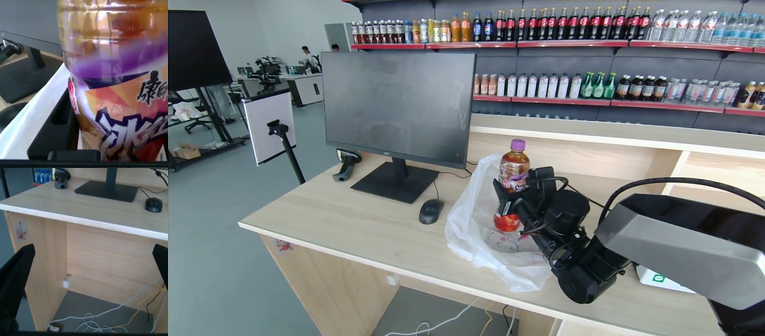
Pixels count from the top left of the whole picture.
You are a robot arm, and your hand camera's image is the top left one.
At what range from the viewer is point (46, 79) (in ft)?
1.021

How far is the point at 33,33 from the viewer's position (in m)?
0.254

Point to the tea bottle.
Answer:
(130, 79)

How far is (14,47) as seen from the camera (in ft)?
1.763

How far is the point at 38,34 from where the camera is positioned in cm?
24.2

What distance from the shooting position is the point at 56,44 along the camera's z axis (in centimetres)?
21.1

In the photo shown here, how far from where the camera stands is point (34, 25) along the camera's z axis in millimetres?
245
